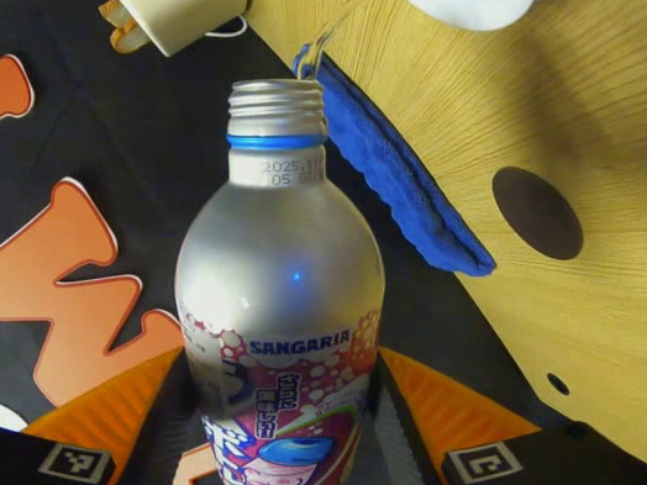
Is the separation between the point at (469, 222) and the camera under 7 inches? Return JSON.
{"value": false}
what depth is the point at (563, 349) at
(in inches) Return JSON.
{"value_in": 15.0}
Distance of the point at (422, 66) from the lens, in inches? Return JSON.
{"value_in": 10.3}
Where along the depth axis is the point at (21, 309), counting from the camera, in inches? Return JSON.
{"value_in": 19.3}
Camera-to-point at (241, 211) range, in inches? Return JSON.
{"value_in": 3.8}
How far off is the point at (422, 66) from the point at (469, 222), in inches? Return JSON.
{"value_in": 7.7}
